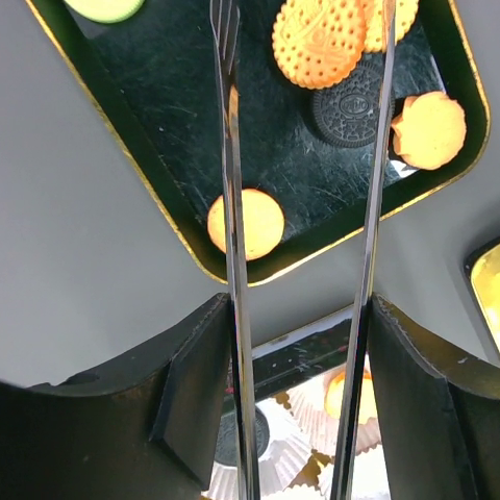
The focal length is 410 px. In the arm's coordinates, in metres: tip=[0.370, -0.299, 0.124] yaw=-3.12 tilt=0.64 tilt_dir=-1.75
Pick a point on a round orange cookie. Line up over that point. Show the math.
Round orange cookie: pixel (317, 33)
Where the gripper would land: (277, 244)
Gap right in the picture ≈ 0.020 m
Gap up in the picture ≈ 0.110 m
Picture right, in the arm's axes = (cos(yaw), sin(yaw)) = (cos(-3.12), sin(-3.12)) = (-1.000, -0.022)
Picture up, in the arm's axes = (-sin(yaw), cos(yaw)) = (0.022, -1.000)
Move = gap right × picture right + gap up × picture up = 0.020 × (-1.000, -0.022) + 0.110 × (0.022, -1.000) = (-0.018, -0.110) m
New position = tip + move = (0.370, -0.299) + (-0.018, -0.110) = (0.352, -0.409) m
Length of the move = √((-0.018)² + (-0.110)²) = 0.111 m
Already lined up (within 0.02 m)? 0.111 ≥ 0.02, so no
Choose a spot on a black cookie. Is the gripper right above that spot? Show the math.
Black cookie: pixel (345, 108)
Where the gripper would land: (277, 244)
Gap right in the picture ≈ 0.038 m
Gap up in the picture ≈ 0.076 m
Picture right, in the arm's axes = (cos(yaw), sin(yaw)) = (cos(-3.12), sin(-3.12)) = (-1.000, -0.022)
Picture up, in the arm's axes = (-sin(yaw), cos(yaw)) = (0.022, -1.000)
Move = gap right × picture right + gap up × picture up = 0.038 × (-1.000, -0.022) + 0.076 × (0.022, -1.000) = (-0.036, -0.077) m
New position = tip + move = (0.370, -0.299) + (-0.036, -0.077) = (0.334, -0.376) m
Length of the move = √((-0.036)² + (-0.077)²) = 0.085 m
Lined up (within 0.02 m)? 0.085 ≥ 0.02, so no
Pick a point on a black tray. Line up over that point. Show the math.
Black tray: pixel (143, 68)
Where the gripper would land: (277, 244)
Gap right in the picture ≈ -0.068 m
Gap up in the picture ≈ 0.097 m
Picture right, in the arm's axes = (cos(yaw), sin(yaw)) = (cos(-3.12), sin(-3.12)) = (-1.000, -0.022)
Picture up, in the arm's axes = (-sin(yaw), cos(yaw)) = (0.022, -1.000)
Move = gap right × picture right + gap up × picture up = -0.068 × (-1.000, -0.022) + 0.097 × (0.022, -1.000) = (0.070, -0.096) m
New position = tip + move = (0.370, -0.299) + (0.070, -0.096) = (0.440, -0.395) m
Length of the move = √(0.070² + (-0.096)²) = 0.119 m
Already lined up (within 0.02 m)? 0.119 ≥ 0.02, so no
